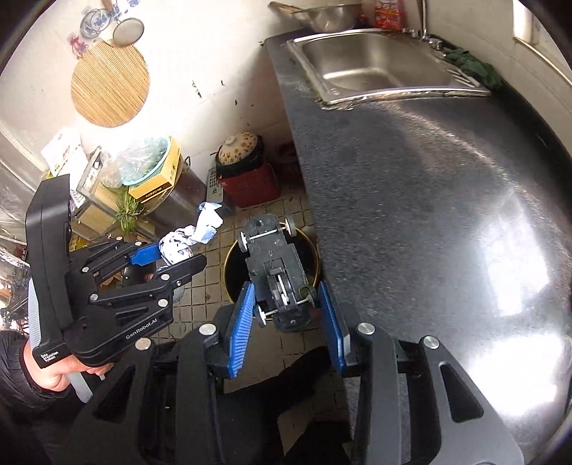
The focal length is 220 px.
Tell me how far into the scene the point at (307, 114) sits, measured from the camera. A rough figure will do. Around 32 cm
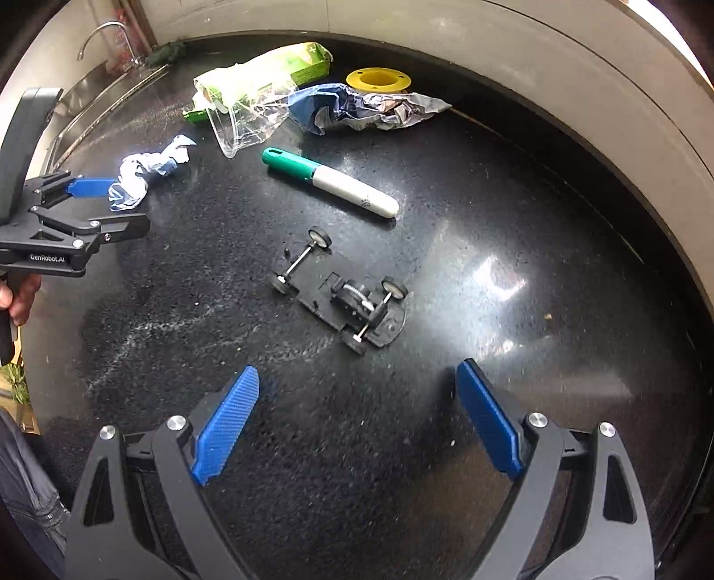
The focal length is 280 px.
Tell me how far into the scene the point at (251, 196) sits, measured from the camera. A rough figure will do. Around 16 cm
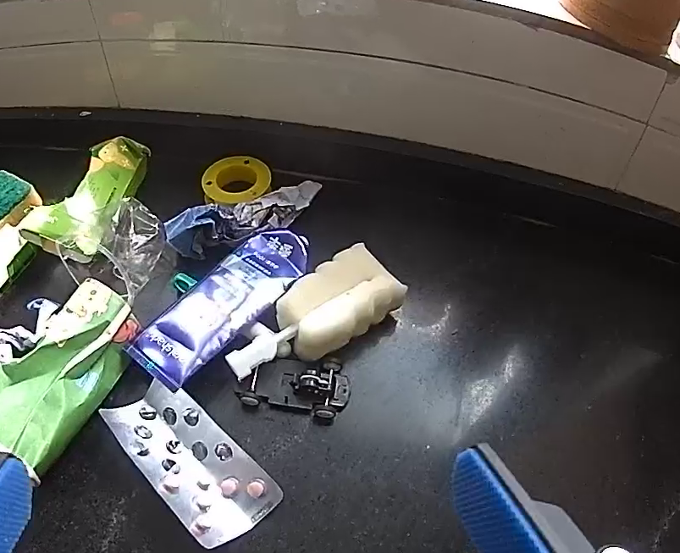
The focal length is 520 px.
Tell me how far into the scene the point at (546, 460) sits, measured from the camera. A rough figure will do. Around 31 cm
